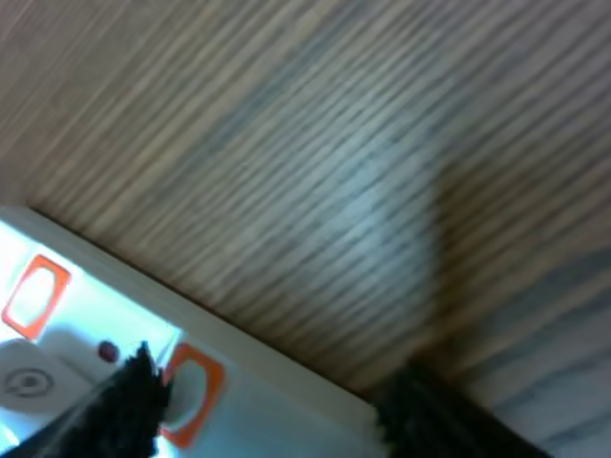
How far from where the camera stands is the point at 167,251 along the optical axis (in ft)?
0.418

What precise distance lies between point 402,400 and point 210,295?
61 mm

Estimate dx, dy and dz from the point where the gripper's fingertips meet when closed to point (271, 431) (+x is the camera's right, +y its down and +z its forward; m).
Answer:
(-0.003, 0.012, 0.000)

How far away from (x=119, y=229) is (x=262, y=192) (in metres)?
0.052

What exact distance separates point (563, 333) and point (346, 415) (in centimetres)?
5.3

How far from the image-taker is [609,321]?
0.309 ft

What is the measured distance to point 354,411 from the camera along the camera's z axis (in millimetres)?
103

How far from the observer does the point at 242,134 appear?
0.386 ft

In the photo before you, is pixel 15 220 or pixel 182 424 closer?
pixel 182 424

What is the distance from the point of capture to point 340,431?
9.3 cm

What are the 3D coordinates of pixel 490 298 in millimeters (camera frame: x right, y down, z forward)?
(44, 17, 101)

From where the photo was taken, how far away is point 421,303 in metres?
0.106

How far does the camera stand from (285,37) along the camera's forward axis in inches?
4.44

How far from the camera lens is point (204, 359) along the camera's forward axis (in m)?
0.102

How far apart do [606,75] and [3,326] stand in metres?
0.167

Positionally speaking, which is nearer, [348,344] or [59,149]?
[348,344]

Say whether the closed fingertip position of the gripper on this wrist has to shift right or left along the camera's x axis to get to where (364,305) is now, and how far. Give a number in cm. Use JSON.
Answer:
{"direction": "right", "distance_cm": 2.0}

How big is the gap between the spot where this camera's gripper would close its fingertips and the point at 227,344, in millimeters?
21

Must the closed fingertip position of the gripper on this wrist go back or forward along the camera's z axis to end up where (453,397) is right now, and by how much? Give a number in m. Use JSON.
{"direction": "back", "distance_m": 0.021}

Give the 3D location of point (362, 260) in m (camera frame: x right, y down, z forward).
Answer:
(0.015, 0.008, 0.109)

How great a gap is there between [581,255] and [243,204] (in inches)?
3.32

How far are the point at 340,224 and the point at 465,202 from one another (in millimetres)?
31

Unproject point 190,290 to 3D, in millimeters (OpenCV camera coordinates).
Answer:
(-35, 19, 126)

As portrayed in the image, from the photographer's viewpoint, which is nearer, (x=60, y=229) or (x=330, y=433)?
(x=330, y=433)

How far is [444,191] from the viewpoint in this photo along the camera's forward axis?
0.103 meters
